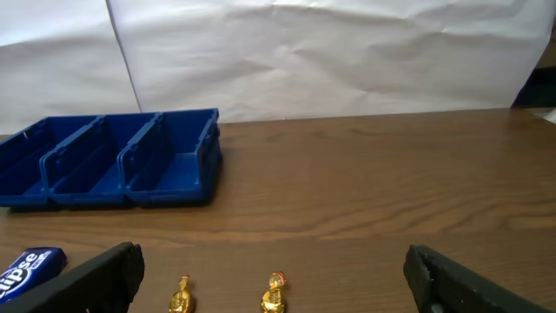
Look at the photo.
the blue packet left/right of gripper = left
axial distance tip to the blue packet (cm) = 11.9
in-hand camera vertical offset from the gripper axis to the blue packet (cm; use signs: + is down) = 15.3
